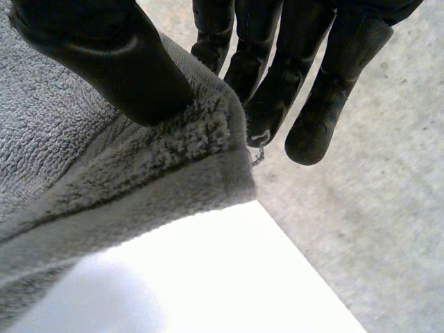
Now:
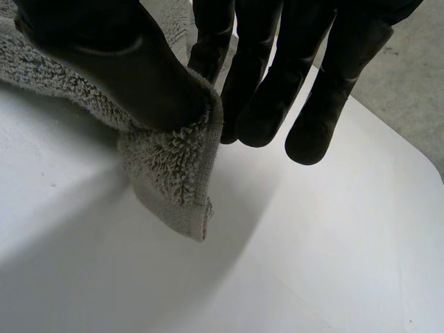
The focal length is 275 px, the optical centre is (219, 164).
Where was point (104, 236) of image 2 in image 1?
out of view
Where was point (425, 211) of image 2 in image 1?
out of view
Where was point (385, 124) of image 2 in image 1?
[336, 299]
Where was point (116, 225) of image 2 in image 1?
out of view
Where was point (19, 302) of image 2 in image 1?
out of view
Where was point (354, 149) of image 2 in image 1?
out of view
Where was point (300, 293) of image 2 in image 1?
out of view
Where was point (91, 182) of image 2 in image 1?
out of view
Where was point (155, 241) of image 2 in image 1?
out of view
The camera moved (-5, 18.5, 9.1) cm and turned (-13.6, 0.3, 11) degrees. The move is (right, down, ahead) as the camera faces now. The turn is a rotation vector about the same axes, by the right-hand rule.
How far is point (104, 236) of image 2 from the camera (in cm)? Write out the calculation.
Match in image 1: out of view, so can't triangulate
Depth ≈ 13.1 cm
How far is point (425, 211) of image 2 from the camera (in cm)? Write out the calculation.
Match in image 1: out of view, so can't triangulate
Depth ≈ 36.4 cm
